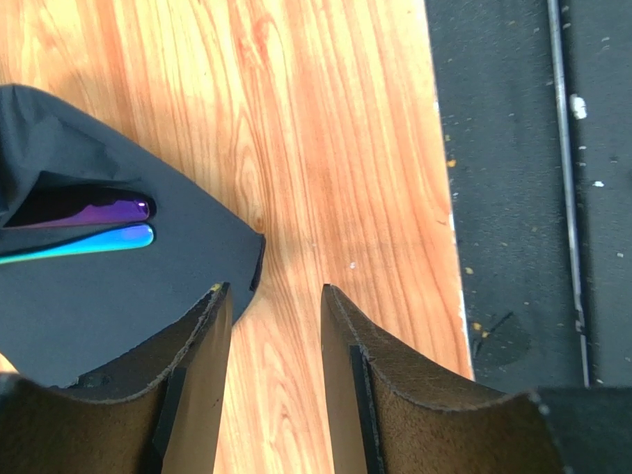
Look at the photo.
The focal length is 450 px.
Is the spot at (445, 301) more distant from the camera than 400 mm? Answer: No.
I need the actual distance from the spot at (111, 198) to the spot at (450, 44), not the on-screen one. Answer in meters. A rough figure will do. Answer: 0.15 m.
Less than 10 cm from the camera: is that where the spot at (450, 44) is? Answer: No.
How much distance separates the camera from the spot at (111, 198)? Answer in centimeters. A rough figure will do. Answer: 19 cm.
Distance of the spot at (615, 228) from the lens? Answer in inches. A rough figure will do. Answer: 6 in.
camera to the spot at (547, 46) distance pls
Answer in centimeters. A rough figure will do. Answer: 15 cm.
